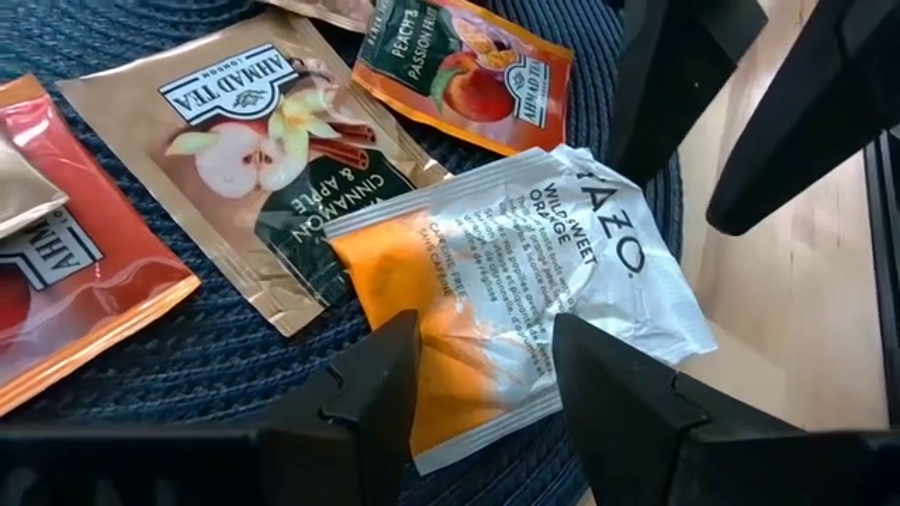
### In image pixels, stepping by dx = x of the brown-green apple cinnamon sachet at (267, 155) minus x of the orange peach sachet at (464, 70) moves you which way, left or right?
left

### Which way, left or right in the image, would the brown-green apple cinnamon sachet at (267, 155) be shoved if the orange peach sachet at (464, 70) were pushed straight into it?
left

